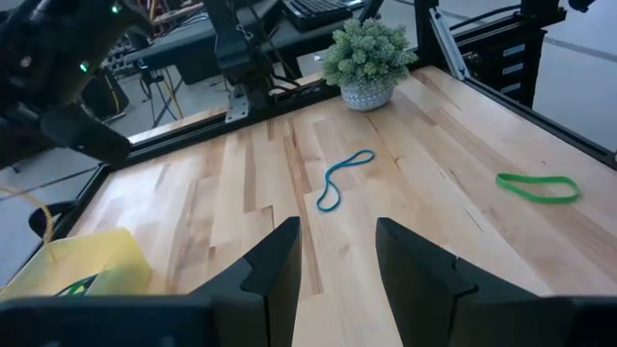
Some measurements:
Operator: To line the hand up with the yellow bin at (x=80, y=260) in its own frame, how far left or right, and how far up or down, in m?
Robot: left by 0.302 m, down by 0.177 m
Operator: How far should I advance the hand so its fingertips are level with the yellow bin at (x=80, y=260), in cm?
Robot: 23.2 cm
